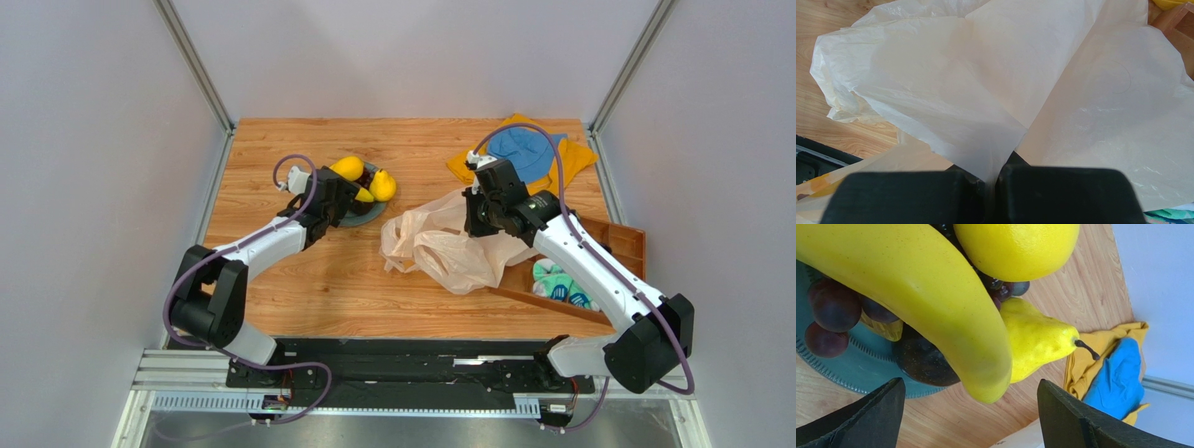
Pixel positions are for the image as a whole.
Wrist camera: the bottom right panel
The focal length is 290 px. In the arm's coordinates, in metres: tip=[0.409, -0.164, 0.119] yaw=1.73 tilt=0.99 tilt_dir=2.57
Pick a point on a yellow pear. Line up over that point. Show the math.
Yellow pear: pixel (1034, 338)
Where the gripper would land: (905, 365)
Offset right in the image ≈ 0.084 m
Offset up in the image ≈ 0.015 m
Image right, in the arm's axes = (cos(yaw), sin(yaw)) = (cos(1.73), sin(1.73)) = (-0.159, 0.987)
Image up, in the arm's axes = (-sin(yaw), cos(yaw)) = (-0.987, -0.159)
Move = offset right · image right + offset up · image up = 0.084 · (-0.159, 0.987) + 0.015 · (-0.987, -0.159) = (-0.028, 0.081) m
Target = tip + move = (0.409, -0.164) + (-0.028, 0.081) = (0.381, -0.083) m
Distance to move = √((-0.028)² + 0.081²) = 0.086 m
Lined up before the move (within 0.02 m)? 0.086 ≥ 0.02, so no
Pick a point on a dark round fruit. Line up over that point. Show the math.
Dark round fruit: pixel (920, 360)
Where the gripper would land: (905, 365)
Offset right in the image ≈ 0.007 m
Offset up in the image ≈ 0.004 m
Image right, in the arm's axes = (cos(yaw), sin(yaw)) = (cos(1.73), sin(1.73)) = (-0.159, 0.987)
Image up, in the arm's axes = (-sin(yaw), cos(yaw)) = (-0.987, -0.159)
Move = offset right · image right + offset up · image up = 0.007 · (-0.159, 0.987) + 0.004 · (-0.987, -0.159) = (-0.005, 0.006) m
Target = tip + move = (0.409, -0.164) + (-0.005, 0.006) = (0.404, -0.158) m
Distance to move = √((-0.005)² + 0.006²) = 0.008 m
Lined up before the move (within 0.02 m)? 0.008 < 0.02, so yes
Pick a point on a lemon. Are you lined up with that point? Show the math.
Lemon: pixel (1015, 229)
Where the gripper would land: (905, 365)
Offset right in the image ≈ 0.022 m
Offset up in the image ≈ 0.080 m
Image right, in the arm's axes = (cos(yaw), sin(yaw)) = (cos(1.73), sin(1.73)) = (-0.159, 0.987)
Image up, in the arm's axes = (-sin(yaw), cos(yaw)) = (-0.987, -0.159)
Move = offset right · image right + offset up · image up = 0.022 · (-0.159, 0.987) + 0.080 · (-0.987, -0.159) = (-0.082, 0.009) m
Target = tip + move = (0.409, -0.164) + (-0.082, 0.009) = (0.327, -0.155) m
Distance to move = √((-0.082)² + 0.009²) = 0.082 m
Lined up (within 0.02 m)? 0.082 ≥ 0.02, so no
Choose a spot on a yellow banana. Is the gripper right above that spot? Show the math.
Yellow banana: pixel (903, 274)
Where the gripper would land: (905, 365)
Offset right in the image ≈ -0.041 m
Offset up in the image ≈ 0.054 m
Image right, in the arm's axes = (cos(yaw), sin(yaw)) = (cos(1.73), sin(1.73)) = (-0.159, 0.987)
Image up, in the arm's axes = (-sin(yaw), cos(yaw)) = (-0.987, -0.159)
Move = offset right · image right + offset up · image up = -0.041 · (-0.159, 0.987) + 0.054 · (-0.987, -0.159) = (-0.047, -0.049) m
Target = tip + move = (0.409, -0.164) + (-0.047, -0.049) = (0.362, -0.213) m
Distance to move = √((-0.047)² + (-0.049)²) = 0.068 m
Lined up (within 0.02 m)? 0.068 ≥ 0.02, so no
